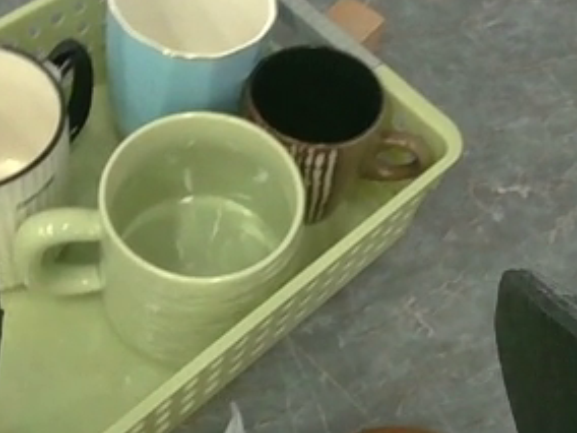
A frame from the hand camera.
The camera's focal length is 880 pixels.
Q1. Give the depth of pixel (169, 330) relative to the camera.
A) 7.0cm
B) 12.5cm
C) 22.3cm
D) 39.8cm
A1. D

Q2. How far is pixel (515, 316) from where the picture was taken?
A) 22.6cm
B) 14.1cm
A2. B

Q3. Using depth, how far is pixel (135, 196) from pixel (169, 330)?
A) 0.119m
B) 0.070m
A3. B

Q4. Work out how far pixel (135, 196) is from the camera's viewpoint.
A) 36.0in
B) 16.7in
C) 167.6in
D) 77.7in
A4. B

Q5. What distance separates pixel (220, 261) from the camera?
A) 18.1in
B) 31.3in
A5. A

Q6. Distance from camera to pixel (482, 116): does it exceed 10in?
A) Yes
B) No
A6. A

